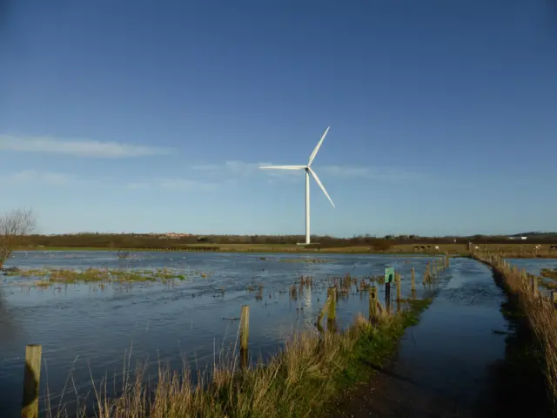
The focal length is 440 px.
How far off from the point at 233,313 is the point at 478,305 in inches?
570

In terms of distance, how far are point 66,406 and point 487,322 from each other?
57.3ft

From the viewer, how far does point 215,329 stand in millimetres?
20031

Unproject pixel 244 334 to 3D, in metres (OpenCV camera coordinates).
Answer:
(-1.13, 4.22, 14.62)

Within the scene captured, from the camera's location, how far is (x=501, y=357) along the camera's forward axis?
1340cm

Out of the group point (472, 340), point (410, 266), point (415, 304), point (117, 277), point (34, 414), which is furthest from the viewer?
point (410, 266)

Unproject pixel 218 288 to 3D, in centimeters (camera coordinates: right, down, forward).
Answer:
(-511, 672, 3675)

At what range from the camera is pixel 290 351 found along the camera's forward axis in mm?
10797

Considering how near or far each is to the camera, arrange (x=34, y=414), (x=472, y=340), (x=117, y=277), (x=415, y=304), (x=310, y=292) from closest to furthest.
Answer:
(x=34, y=414), (x=472, y=340), (x=415, y=304), (x=310, y=292), (x=117, y=277)

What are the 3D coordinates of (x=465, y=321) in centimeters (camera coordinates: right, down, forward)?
(871, 526, 2030)

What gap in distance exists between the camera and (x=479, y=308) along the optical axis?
24.5 metres

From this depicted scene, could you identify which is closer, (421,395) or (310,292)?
(421,395)

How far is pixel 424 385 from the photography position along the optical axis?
1063 cm

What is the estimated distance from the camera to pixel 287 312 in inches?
974

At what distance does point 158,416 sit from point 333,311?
1273 cm

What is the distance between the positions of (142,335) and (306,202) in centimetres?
4851

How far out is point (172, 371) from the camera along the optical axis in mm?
13469

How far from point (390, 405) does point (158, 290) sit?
28508 mm

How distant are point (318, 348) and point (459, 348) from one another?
5.66m

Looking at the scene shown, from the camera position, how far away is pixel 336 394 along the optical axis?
32.3 ft

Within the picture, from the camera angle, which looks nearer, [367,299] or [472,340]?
[472,340]

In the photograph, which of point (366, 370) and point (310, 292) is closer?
point (366, 370)

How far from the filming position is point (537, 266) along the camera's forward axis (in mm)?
63156
